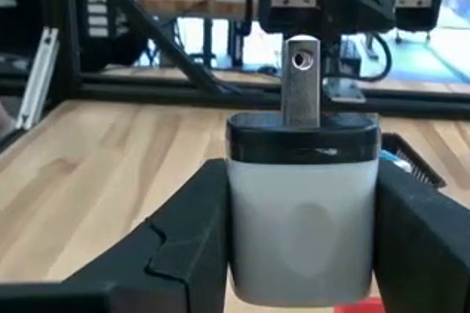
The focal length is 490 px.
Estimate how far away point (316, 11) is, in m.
0.474
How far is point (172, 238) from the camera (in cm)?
6.9
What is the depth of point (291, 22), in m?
0.475
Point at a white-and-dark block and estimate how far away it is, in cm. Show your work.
Location: (298, 203)
Edge pixels: (303, 39), (303, 306)
Apparent size = 306 - 39 = 267 px
Actual size ≈ 5.4 cm
Depth = focal length * actual size / apparent size = 490 * 5.4 / 267 = 9.9 cm
